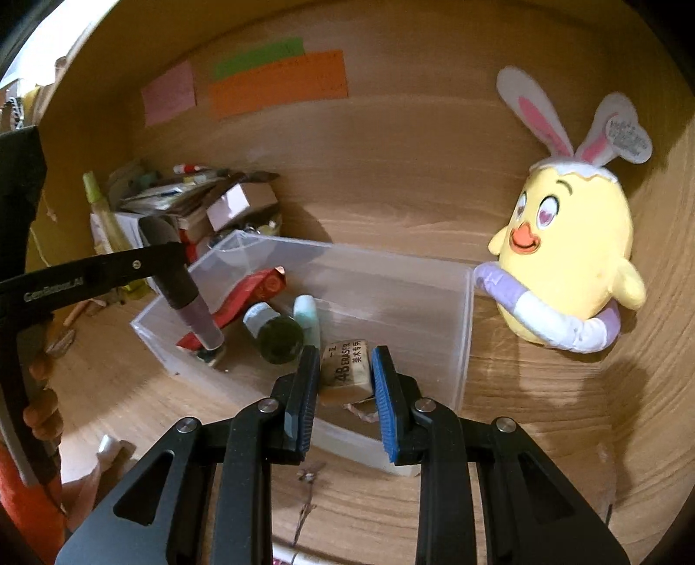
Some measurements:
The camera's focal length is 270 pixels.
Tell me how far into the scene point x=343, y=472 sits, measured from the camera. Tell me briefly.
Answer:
Its depth is about 0.160 meters.
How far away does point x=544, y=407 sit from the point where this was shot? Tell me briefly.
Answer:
0.168 meters or so.
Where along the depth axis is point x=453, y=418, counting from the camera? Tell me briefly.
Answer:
Roughly 0.067 meters.
